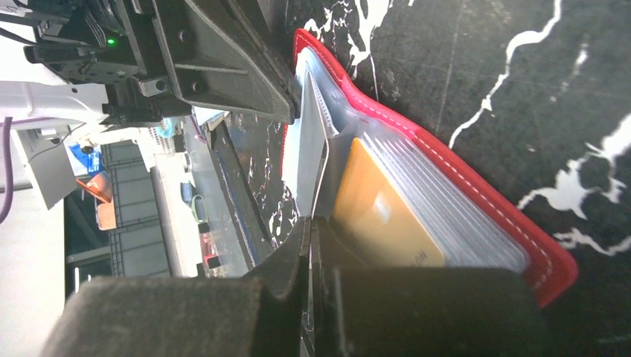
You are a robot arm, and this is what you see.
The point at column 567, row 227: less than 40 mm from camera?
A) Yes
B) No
B)
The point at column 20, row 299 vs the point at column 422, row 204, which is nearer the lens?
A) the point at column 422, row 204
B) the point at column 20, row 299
A)
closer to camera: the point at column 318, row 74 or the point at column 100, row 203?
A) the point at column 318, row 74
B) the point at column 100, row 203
A)
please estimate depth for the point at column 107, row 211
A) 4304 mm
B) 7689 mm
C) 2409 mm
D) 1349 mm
C)
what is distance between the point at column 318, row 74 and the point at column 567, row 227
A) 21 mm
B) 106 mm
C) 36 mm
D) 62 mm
B)
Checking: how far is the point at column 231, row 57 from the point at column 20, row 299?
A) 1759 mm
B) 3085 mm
B)
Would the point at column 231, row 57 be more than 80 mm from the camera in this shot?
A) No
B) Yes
B)
